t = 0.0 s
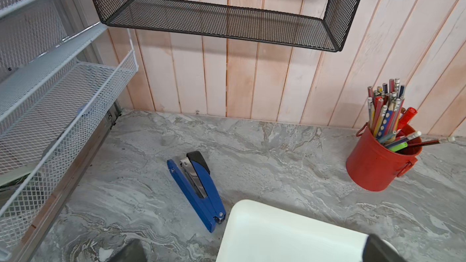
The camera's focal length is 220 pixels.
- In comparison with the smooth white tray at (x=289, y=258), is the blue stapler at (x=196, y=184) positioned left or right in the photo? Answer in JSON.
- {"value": "left"}
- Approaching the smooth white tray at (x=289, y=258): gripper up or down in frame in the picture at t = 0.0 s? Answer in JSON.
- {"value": "down"}
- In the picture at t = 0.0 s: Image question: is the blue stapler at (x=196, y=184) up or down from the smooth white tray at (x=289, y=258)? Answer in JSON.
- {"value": "up"}
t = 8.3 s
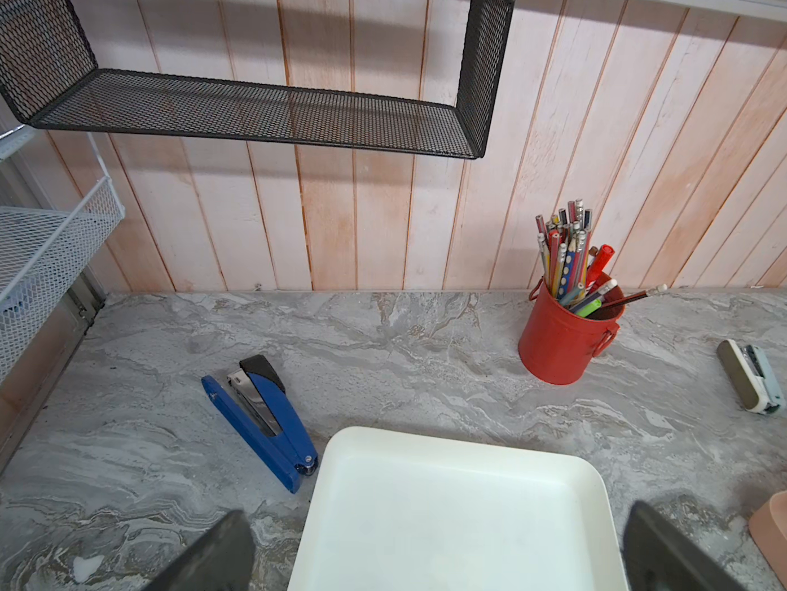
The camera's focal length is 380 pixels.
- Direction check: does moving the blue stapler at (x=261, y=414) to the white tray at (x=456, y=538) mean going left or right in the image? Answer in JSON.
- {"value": "right"}
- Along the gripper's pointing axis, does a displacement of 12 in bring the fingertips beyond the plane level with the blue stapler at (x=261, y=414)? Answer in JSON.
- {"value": true}
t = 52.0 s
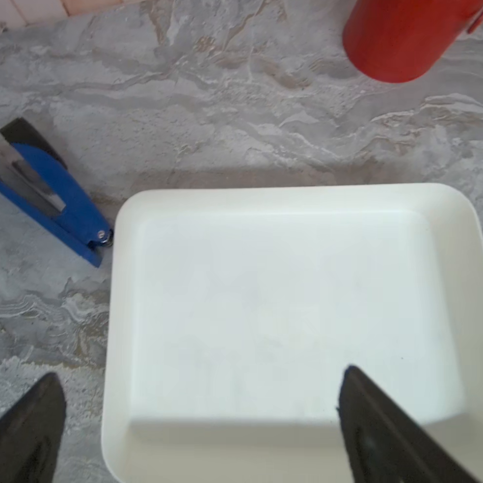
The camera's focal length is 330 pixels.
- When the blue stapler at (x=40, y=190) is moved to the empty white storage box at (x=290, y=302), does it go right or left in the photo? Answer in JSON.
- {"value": "right"}
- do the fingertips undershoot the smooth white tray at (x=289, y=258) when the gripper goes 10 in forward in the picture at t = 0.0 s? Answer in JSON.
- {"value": false}
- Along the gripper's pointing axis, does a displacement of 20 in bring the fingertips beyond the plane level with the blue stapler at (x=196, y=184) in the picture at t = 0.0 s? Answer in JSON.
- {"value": true}
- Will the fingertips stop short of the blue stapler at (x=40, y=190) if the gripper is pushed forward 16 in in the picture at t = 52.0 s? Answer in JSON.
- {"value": false}
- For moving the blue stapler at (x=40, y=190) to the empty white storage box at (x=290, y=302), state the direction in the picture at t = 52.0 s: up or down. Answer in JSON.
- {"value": "down"}
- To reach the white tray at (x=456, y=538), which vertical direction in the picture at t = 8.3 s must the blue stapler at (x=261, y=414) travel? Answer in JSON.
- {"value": "down"}
